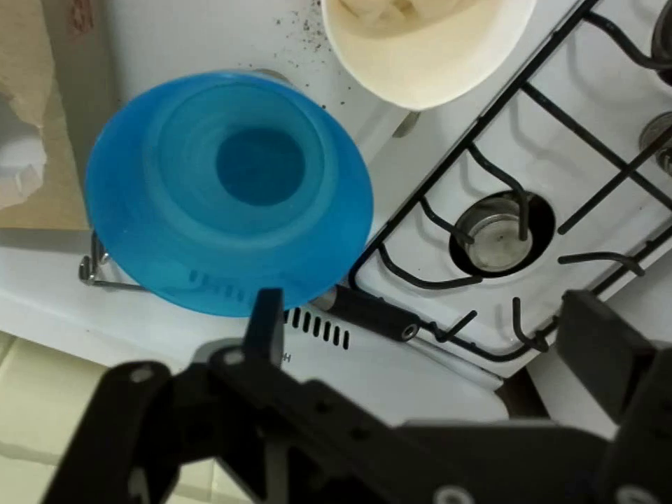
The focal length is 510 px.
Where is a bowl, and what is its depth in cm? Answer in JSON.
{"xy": [229, 204], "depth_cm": 26.4}
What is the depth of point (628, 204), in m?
0.47
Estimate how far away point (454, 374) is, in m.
0.54
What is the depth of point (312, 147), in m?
0.25
